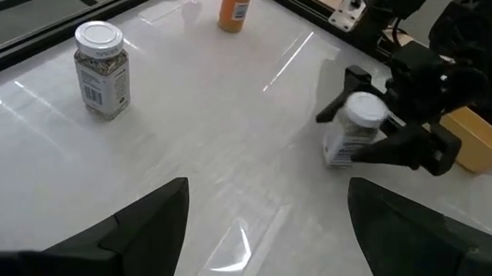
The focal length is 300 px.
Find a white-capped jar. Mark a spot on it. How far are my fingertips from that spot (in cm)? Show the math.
Where the fingertips would meet: at (272, 193), depth ≈ 11.0 cm
White-capped jar: at (102, 54), depth ≈ 30.0 cm
Forward = object depth - fingertip depth = 30.0 - 11.0 = 19.0 cm
Right of the fingertips ≈ -15.1 cm
Down from the fingertips ≈ -10.4 cm
Total distance = sqrt(forward^2 + right^2 + down^2) = sqrt(19.0^2 + (-15.1)^2 + (-10.4)^2) = 26.4 cm
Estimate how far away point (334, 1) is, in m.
0.726
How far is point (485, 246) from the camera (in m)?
0.061
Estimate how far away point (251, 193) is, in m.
0.367
